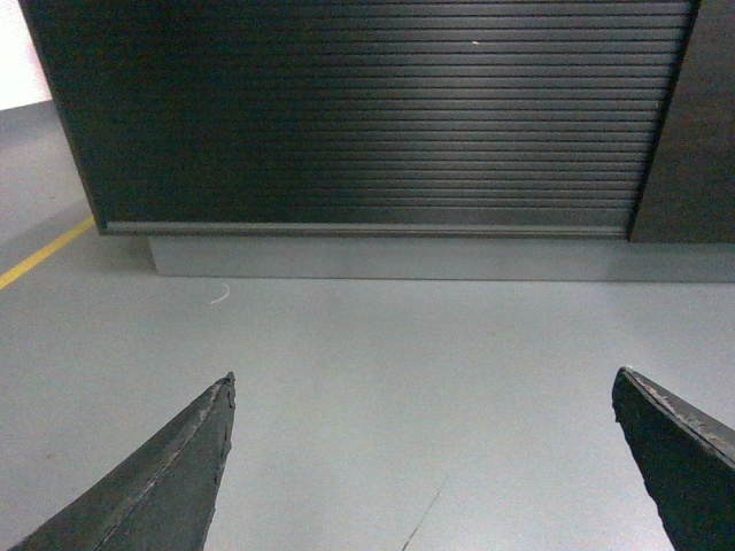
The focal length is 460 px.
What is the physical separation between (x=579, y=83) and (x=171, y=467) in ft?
3.579

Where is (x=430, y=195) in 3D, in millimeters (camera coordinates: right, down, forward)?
(127, -210, 1085)

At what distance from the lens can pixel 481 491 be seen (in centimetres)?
71.6

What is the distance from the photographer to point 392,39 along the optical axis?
92.3 cm

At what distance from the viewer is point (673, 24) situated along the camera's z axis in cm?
89.6

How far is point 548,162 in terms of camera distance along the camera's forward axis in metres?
1.039

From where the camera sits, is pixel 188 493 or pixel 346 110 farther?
pixel 346 110

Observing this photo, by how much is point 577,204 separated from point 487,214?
21.1 cm

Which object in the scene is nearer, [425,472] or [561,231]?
[425,472]

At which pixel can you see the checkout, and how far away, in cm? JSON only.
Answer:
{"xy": [368, 115], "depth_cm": 99.9}

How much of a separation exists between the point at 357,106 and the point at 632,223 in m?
0.700

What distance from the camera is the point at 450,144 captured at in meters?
1.023

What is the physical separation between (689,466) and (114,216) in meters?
1.291

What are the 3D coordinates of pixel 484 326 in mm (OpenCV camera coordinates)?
(258, 100, 1100)

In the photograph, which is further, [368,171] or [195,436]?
[368,171]

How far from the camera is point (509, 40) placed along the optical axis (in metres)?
0.918

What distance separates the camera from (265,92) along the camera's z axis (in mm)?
976

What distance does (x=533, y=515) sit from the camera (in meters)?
0.674
